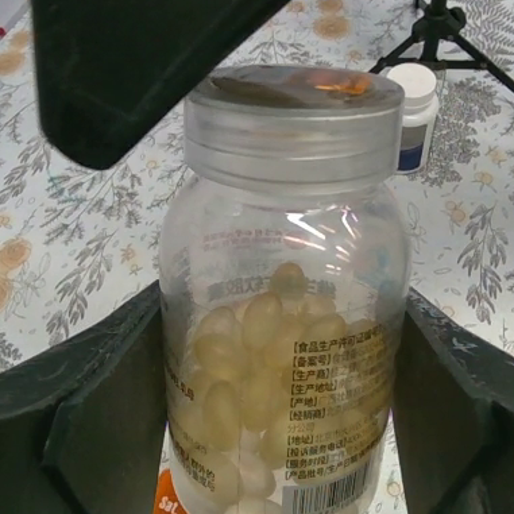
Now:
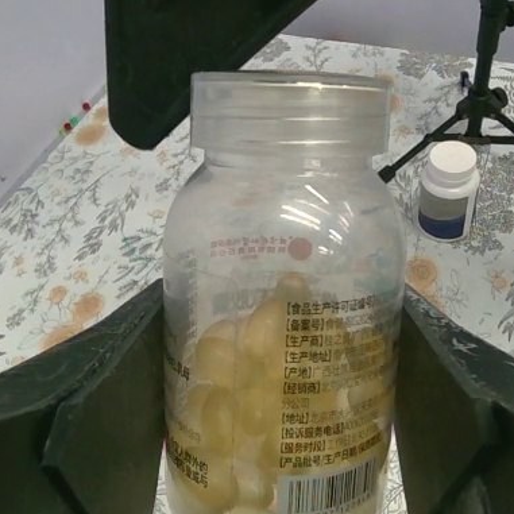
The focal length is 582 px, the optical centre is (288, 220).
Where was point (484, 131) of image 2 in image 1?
[441, 55]
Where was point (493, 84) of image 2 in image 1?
[450, 3]
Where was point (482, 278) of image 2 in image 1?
[440, 211]
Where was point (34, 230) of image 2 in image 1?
out of view
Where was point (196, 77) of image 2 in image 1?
moved
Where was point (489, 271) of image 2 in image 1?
[447, 204]
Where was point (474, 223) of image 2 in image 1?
[431, 153]
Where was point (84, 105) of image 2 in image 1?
out of view
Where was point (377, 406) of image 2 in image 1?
moved
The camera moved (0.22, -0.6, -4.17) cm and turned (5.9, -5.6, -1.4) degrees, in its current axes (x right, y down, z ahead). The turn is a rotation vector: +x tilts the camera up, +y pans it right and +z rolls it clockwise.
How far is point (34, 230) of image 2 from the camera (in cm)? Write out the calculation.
Match in image 1: out of view, so can't triangulate
Estimated depth ≈ 62.0 cm
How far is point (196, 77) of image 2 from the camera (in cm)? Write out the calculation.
Match in image 1: it moved, so can't triangulate
Estimated depth ≈ 10.5 cm
